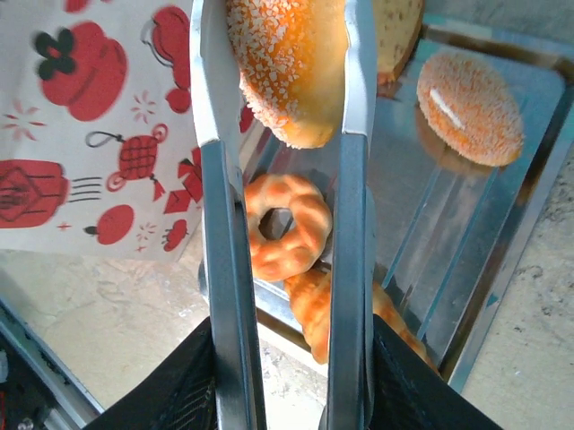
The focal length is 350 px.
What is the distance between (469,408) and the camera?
5.5cm

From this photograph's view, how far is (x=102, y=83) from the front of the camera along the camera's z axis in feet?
0.726

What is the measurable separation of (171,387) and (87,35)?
0.218 m

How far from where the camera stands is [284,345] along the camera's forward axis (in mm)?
329

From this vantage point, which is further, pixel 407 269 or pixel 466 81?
pixel 407 269

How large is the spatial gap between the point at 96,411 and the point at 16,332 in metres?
0.152

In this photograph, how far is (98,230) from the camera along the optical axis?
0.267 meters

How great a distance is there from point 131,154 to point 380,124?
0.748ft

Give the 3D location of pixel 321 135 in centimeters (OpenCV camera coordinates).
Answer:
(1.4, -3.1, 14.2)

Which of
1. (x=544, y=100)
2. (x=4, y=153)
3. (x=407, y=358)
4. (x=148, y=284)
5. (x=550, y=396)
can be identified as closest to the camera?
(x=407, y=358)

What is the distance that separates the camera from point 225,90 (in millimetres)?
110

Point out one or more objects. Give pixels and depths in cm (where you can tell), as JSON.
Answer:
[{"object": "ring donut", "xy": [279, 225]}, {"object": "sugar-crusted roll", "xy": [291, 64], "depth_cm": 12.1}, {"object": "oval sugared roll", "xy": [469, 107], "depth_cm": 27.4}, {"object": "grey metal tray", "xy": [421, 233], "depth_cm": 31.6}, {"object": "brown slice", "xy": [399, 36], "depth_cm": 32.1}]

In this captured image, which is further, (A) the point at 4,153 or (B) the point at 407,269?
(B) the point at 407,269

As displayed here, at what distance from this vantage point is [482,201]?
306mm

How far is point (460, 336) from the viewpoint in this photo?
0.292 meters

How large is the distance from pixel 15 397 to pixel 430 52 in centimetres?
58.7

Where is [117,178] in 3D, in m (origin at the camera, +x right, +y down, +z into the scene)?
(-0.124, -0.025, 0.257)

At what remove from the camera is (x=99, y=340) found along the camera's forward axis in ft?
1.294
